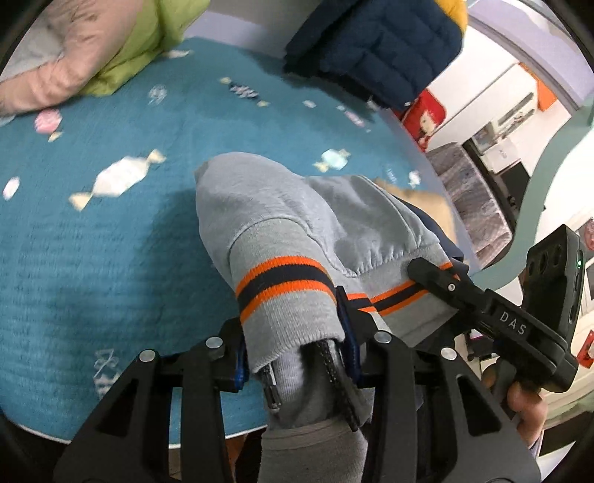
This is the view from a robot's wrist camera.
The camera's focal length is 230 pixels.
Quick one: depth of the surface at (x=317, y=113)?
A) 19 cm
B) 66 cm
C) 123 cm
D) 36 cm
B)
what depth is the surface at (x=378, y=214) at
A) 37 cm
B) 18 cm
B)
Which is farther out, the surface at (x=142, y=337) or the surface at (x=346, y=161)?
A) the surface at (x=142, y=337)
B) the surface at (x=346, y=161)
B)
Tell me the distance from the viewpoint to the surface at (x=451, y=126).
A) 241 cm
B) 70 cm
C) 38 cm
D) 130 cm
D)
